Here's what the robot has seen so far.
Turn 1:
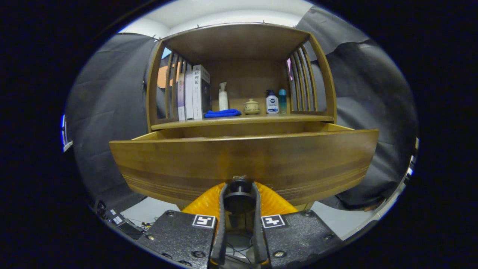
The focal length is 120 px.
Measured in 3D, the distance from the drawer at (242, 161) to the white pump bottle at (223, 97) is 49.3 centimeters.
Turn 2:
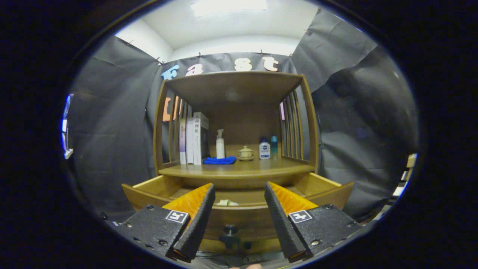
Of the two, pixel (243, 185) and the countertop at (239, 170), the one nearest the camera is the countertop at (239, 170).
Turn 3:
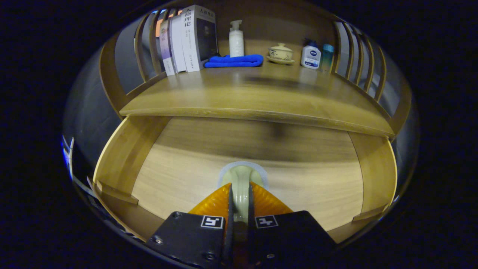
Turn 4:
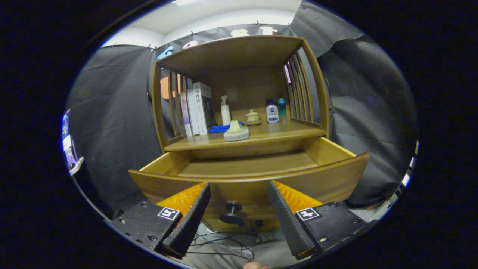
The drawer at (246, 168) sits 39.8 centimeters from the camera.
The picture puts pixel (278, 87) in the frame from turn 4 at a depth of 59.5 centimeters.
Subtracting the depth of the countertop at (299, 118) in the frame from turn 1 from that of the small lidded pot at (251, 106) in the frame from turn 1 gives 26.0 centimeters.
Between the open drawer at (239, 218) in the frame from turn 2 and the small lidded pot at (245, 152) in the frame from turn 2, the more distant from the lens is the small lidded pot.
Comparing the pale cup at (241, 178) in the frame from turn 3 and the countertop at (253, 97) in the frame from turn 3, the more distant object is the pale cup.
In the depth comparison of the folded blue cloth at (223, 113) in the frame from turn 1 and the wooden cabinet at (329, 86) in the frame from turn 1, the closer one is the wooden cabinet.
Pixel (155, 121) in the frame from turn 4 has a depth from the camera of 32.4 centimeters.
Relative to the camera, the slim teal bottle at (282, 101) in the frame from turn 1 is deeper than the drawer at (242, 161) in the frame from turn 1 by 42.5 centimeters.
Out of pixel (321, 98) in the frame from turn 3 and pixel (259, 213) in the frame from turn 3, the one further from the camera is pixel (321, 98) in the frame from turn 3.
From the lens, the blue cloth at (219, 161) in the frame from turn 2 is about 53.3 centimeters away.
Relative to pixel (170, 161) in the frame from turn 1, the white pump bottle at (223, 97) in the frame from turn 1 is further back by 41.5 centimeters.
